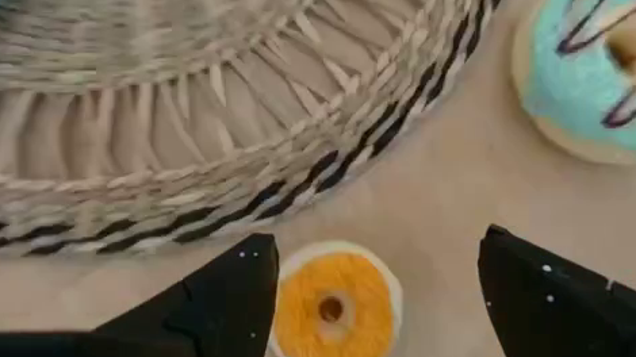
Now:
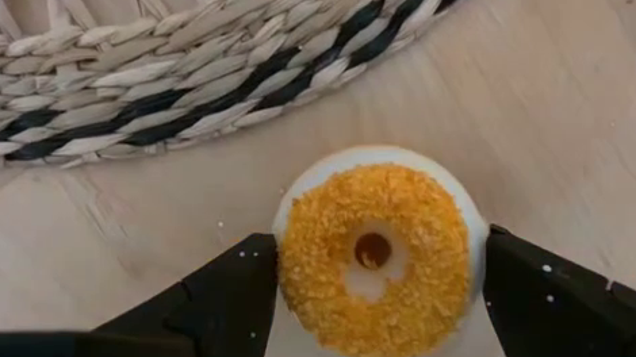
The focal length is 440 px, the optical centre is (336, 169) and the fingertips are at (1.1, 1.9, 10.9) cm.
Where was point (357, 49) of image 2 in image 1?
[323, 181]
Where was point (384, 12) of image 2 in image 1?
[338, 159]
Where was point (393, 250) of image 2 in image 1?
[344, 308]
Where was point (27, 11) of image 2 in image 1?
[122, 162]
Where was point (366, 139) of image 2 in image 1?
[326, 237]
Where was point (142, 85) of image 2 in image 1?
[188, 205]
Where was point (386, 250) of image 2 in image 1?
[340, 309]
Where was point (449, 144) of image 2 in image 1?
[381, 238]
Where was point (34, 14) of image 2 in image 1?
[126, 164]
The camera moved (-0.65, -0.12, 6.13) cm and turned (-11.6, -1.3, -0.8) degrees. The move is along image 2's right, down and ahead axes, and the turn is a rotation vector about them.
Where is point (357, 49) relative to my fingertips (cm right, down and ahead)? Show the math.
Same point in image 1: (323, 181)
Lens distortion: small
With the camera's turn undone = (323, 181) rotated by (11.6, 1.3, 0.8) degrees = (333, 91)
Shift in y = 91 - 49 = 42 px
Pixels from centre = 91 - 169 = -78 px
Depth = (focal length * move down - pixels from centre * move ahead) / shift = (440 * (-0.12) - (-78) * 6.13) / 42 = (-52.8 - (-478.14)) / 42 = 425.34 / 42 = 10.1 cm
Right of the camera = (x - centre x) * depth / focal length = (357 - 336) * 10.1 / 440 = 0.5 cm
Down from the camera = (y - centre y) * depth / focal length = (49 - 169) * 10.1 / 440 = -2.8 cm
From the fingertips = (right, down, depth) - fingertips = (0.5, -2.8, 10.1) - (1.1, 1.9, 10.9) = (-0.6, -4.7, -0.8) cm
Between the fingers? no
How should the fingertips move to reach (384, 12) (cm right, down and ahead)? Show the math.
Same point in image 1: (338, 159)
Lens distortion: small
With the camera's turn undone = (338, 159) rotated by (11.6, 1.3, 0.8) degrees = (349, 68)
Shift in y = 68 - 12 = 56 px
Pixels from centre = 68 - 169 = -101 px
Depth = (focal length * move down - pixels from centre * move ahead) / shift = (440 * (-0.12) - (-101) * 6.13) / 56 = (-52.8 - (-619.13)) / 56 = 566.33 / 56 = 10.1 cm
Right of the camera = (x - centre x) * depth / focal length = (384 - 336) * 10.1 / 440 = 1.1 cm
Down from the camera = (y - centre y) * depth / focal length = (12 - 169) * 10.1 / 440 = -3.6 cm
From the fingertips = (right, down, depth) - fingertips = (1.1, -3.6, 10.1) - (1.1, 1.9, 10.9) = (0.0, -5.5, -0.8) cm
Between the fingers? no
